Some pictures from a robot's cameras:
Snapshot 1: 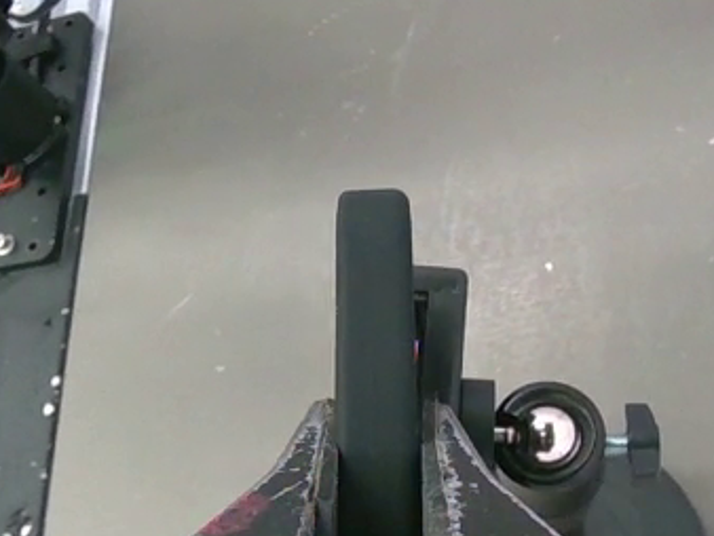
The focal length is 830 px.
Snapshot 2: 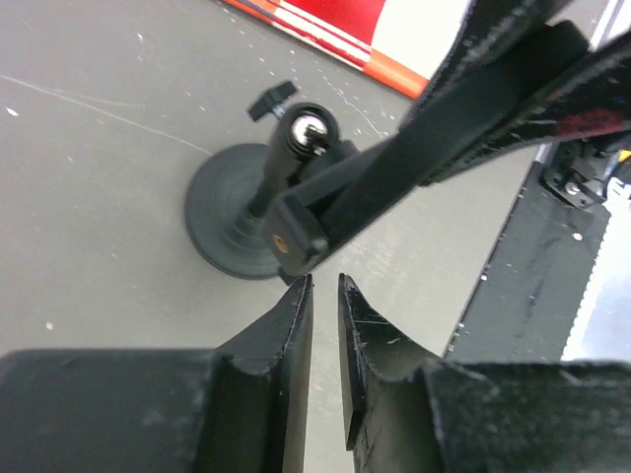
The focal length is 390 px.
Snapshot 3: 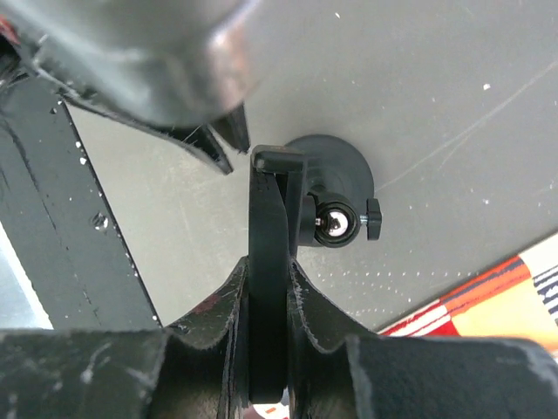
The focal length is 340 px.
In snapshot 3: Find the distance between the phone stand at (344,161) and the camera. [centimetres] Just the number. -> 33.4
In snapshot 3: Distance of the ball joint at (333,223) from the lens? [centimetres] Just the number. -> 17.7
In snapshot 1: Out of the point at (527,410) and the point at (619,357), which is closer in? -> point at (527,410)
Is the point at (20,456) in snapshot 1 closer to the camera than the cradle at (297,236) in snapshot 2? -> no
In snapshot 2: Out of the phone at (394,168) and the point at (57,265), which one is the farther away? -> point at (57,265)
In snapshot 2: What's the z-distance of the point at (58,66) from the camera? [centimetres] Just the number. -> 29.7
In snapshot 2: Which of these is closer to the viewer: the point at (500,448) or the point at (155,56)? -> point at (500,448)
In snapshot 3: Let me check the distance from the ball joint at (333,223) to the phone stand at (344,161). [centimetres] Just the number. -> 17.1
